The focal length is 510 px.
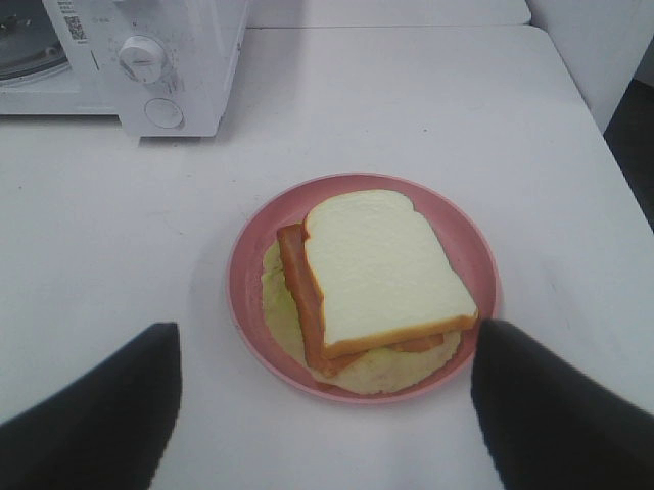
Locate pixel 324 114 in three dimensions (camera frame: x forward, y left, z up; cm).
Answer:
(57.2, 0.3, 12.4)

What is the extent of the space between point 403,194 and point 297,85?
10.04 inches

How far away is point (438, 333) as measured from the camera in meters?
0.357

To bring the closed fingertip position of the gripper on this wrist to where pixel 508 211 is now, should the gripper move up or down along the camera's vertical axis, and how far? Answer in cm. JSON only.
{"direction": "up", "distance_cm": 4.4}

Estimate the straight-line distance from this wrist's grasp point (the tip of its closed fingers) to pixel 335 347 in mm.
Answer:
224

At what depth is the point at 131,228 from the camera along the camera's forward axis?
0.468 m

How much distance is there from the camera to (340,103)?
58.6 cm

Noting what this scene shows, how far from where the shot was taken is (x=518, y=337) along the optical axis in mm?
107

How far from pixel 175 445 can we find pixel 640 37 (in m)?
0.568

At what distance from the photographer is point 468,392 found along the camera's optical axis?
1.188 ft

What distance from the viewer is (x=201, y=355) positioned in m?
0.384

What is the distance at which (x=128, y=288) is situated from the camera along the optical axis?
1.396 feet

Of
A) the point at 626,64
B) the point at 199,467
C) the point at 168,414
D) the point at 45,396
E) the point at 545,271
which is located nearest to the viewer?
the point at 168,414

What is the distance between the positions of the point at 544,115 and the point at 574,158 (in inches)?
2.81

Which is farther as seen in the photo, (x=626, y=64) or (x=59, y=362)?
(x=626, y=64)

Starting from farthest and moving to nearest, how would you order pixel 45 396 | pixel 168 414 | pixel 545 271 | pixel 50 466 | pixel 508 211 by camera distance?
pixel 508 211, pixel 545 271, pixel 45 396, pixel 168 414, pixel 50 466

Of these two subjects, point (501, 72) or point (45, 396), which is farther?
point (501, 72)

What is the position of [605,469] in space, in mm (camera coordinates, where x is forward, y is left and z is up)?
(70, -38, -33)

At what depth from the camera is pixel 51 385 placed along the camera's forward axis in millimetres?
373

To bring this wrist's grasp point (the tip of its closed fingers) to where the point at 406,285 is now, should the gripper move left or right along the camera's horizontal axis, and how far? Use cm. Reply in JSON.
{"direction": "right", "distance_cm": 5.6}

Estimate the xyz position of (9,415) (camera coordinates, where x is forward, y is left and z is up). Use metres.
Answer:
(0.358, 0.221, -0.133)

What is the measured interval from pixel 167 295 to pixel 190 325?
37 millimetres

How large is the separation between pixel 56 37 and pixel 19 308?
12.50 inches

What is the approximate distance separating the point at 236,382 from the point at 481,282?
7.95 inches

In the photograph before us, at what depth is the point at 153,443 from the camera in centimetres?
10.3

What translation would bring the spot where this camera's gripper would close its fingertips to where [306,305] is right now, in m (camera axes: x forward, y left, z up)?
(0.242, 0.015, -0.026)

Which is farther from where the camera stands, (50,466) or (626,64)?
(626,64)
